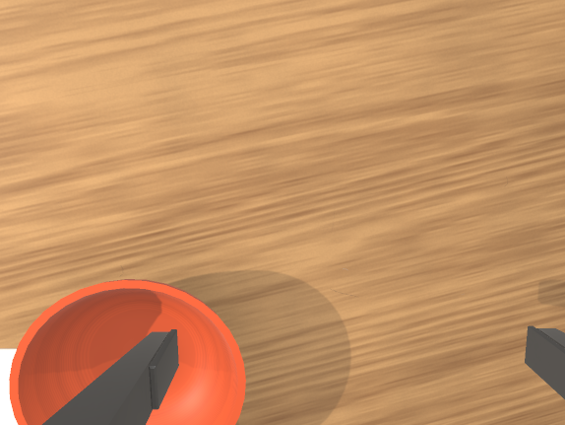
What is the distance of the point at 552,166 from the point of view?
203 millimetres

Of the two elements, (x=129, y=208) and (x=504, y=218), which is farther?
(x=504, y=218)

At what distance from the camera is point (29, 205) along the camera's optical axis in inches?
7.00

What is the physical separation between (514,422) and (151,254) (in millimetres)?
200

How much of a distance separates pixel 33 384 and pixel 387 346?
15.0 centimetres

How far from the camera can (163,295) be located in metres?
0.177

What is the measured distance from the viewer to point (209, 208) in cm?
18.7

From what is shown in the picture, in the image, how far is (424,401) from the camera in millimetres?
217

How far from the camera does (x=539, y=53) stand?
0.193 meters

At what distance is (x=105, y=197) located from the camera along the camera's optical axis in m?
0.181

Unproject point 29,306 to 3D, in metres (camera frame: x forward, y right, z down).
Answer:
(0.185, -0.105, 0.039)

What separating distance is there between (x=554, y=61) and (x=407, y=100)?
0.224 feet

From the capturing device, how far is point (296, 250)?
0.195 m

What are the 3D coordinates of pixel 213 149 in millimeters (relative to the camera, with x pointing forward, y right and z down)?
(183, -28, -26)

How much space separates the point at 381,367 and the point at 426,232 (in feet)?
0.223
